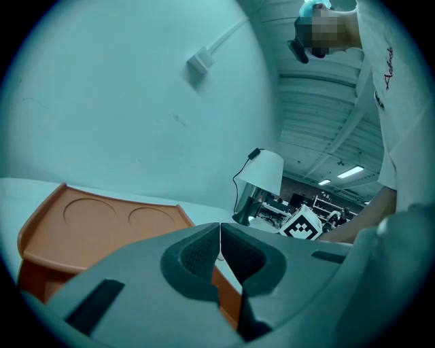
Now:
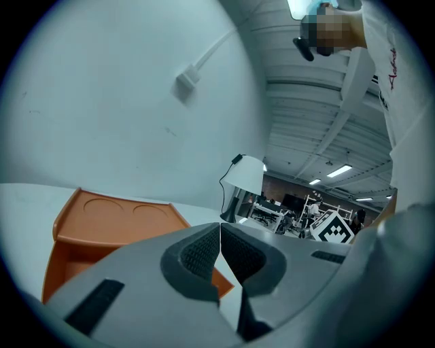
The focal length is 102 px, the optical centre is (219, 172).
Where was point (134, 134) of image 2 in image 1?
[138, 121]
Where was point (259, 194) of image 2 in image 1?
[275, 193]
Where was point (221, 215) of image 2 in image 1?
[234, 216]
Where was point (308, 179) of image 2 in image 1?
[318, 179]
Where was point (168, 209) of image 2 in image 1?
[175, 212]
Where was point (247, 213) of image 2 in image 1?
[255, 213]
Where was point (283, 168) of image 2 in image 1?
[292, 166]
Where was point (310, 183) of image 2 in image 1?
[319, 184]
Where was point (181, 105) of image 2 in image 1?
[192, 92]
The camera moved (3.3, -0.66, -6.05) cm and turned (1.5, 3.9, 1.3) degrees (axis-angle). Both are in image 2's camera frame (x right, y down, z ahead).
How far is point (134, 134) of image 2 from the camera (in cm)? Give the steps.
Same point in image 1: (138, 121)
Lens distortion: too large to triangulate
Estimated depth ≈ 29.9 cm
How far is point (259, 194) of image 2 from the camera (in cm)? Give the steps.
Same point in image 1: (275, 193)
Lens distortion: too large to triangulate
Estimated depth ≈ 49.1 cm
